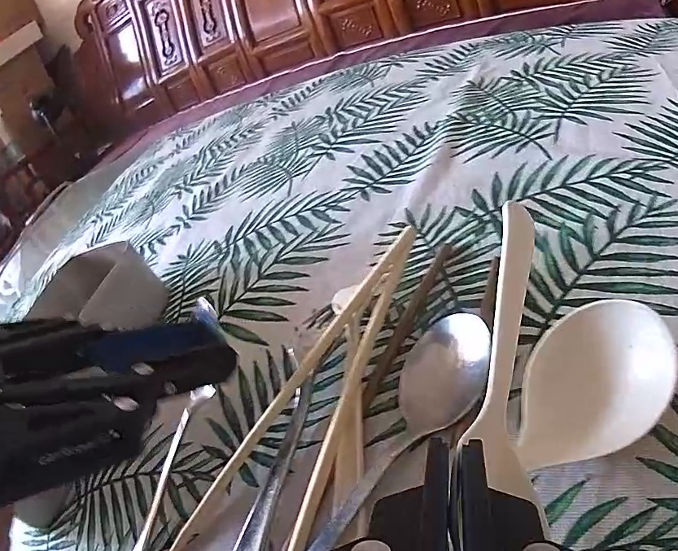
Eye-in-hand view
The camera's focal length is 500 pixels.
Prompt: If you stretched a string from the spot at 72,538 straight to the spot at 178,414, how long would it be (meters)? No need to be exact. Leave out the unit.
Response: 0.10

Prompt: Can you tell me which is farther away, the spot at 178,414 or the spot at 288,184?
Response: spot at 288,184

Prompt: Check the photo: how much farther is the spot at 153,204 than the spot at 72,538 (meters)? No need to be exact. Leave out the unit.
Response: 0.34

Prompt: How far does the camera sit from the spot at 297,172 (meters)? No need to be exact. Leave out the unit.
Response: 0.43

Prompt: Give me the depth of the spot at 202,478. [meters] No need to be exact. Leave out the unit.
Response: 0.22

Prompt: At what distance from the camera does the spot at 235,406 appear (meters)? No need to be exact. Leave out the unit.
Response: 0.25

